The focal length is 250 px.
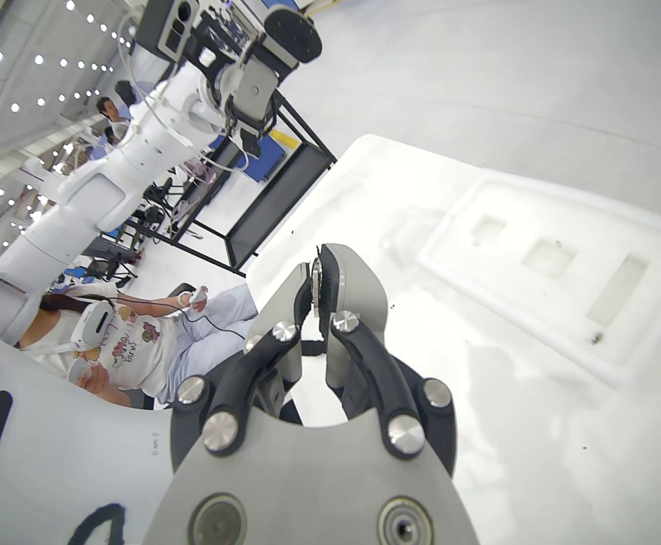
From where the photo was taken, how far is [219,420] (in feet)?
0.188

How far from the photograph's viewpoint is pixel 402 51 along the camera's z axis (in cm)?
181.0

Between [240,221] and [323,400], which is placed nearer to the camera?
[323,400]

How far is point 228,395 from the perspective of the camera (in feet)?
0.209

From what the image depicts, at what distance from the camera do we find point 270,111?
0.314 meters

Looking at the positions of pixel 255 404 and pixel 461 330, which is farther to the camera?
pixel 461 330

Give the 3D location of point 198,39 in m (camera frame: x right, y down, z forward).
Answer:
(-0.144, -0.252, 0.262)

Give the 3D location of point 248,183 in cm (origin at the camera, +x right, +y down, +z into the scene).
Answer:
(-80.4, -81.2, 256.1)

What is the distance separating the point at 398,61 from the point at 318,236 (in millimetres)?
1897

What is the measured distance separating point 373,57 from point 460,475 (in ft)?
8.765

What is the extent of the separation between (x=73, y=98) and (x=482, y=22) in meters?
6.407

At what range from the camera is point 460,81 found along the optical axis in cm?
133.4

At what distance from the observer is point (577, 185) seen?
0.810 m

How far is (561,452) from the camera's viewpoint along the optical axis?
25.6 cm

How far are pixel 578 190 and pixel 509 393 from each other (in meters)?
0.290

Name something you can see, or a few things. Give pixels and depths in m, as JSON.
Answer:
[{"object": "white table", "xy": [465, 362], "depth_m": 0.360}]

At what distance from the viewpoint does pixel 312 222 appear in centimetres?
72.4

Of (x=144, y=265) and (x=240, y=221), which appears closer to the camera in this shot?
(x=240, y=221)
